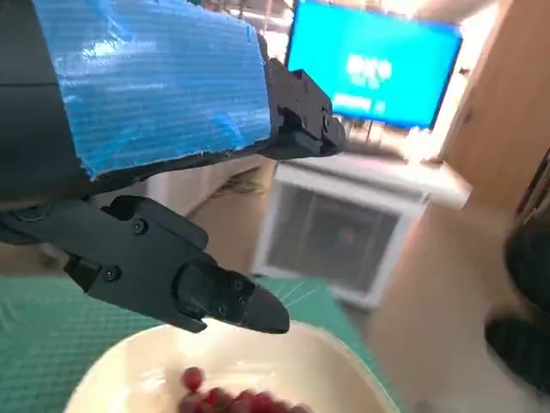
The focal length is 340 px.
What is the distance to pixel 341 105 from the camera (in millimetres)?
1200

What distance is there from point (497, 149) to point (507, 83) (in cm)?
52.4

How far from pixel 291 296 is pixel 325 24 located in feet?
3.237

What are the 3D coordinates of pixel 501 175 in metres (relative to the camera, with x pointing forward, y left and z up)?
(2.686, -1.831, 0.263)

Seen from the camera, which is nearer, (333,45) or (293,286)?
(293,286)

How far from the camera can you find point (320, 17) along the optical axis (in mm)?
1102

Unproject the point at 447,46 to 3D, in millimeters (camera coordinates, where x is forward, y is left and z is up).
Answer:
(1084, -563, 528)

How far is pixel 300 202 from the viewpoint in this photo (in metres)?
1.301

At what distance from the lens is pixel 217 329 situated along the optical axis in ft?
1.007

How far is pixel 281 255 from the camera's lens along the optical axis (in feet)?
4.544

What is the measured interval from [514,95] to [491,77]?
270 millimetres

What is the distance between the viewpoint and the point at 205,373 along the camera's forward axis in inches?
11.88

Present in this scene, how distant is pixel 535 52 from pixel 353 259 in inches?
96.12

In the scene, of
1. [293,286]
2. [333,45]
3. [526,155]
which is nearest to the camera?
[293,286]

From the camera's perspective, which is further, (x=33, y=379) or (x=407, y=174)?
(x=407, y=174)

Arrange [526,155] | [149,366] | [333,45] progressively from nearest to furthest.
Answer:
[149,366] < [333,45] < [526,155]

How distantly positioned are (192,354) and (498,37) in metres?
3.457

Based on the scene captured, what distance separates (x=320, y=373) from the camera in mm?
296

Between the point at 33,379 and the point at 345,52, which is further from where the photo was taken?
the point at 345,52

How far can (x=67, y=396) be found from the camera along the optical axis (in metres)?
0.276

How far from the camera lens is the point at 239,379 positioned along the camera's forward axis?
0.307 meters

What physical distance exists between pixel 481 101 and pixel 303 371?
10.616ft

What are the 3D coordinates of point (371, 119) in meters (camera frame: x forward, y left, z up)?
(1.206, -0.351, 0.321)
